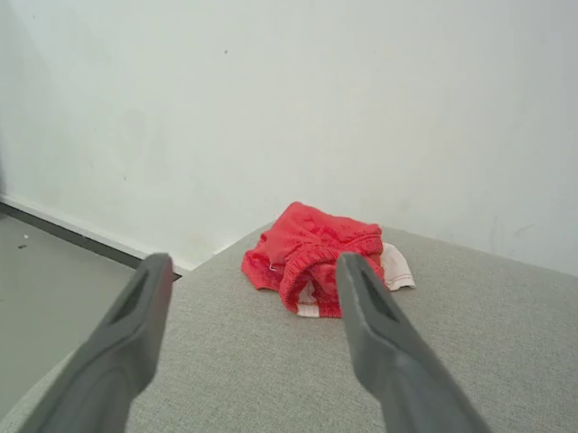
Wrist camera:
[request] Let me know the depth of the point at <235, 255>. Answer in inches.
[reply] Approximately 20.2 in
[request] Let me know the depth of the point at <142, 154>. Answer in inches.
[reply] Approximately 39.2 in
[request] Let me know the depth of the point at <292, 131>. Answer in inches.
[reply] Approximately 31.0 in
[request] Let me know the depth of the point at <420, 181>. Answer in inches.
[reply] Approximately 27.8 in
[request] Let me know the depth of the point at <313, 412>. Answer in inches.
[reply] Approximately 11.4 in
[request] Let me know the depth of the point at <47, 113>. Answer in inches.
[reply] Approximately 44.0 in
